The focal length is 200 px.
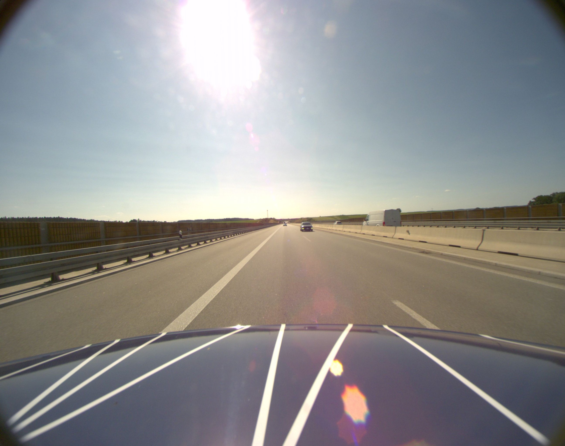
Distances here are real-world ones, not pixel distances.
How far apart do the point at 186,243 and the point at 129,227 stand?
10.9ft

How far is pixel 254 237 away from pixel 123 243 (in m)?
14.1

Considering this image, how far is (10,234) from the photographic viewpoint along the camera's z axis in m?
5.58

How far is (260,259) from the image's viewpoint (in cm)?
929

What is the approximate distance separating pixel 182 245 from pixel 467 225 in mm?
29185

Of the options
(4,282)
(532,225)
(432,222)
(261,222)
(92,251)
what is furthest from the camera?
(261,222)

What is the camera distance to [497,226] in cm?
1940

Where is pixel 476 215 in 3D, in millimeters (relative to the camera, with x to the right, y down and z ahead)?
(22338, -1070, 22953)

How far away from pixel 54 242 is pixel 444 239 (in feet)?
51.0

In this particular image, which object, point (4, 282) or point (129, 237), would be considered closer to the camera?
point (4, 282)

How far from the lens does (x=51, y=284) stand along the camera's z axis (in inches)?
220

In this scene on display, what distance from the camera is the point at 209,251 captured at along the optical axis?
12548mm

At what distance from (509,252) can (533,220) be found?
1853cm

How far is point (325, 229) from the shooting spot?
34985mm

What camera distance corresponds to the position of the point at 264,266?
7.57 meters

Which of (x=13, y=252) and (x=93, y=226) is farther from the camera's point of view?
(x=93, y=226)

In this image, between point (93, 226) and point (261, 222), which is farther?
point (261, 222)

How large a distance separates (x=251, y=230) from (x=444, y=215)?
99.7 ft

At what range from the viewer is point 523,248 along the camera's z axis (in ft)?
20.6

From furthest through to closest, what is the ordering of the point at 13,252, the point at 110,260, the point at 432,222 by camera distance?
the point at 432,222 > the point at 110,260 > the point at 13,252

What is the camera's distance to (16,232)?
5.72 m

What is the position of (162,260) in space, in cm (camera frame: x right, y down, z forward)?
(-571, 165, 933)

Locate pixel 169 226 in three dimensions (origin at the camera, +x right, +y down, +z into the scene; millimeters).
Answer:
(-7624, 95, 13228)
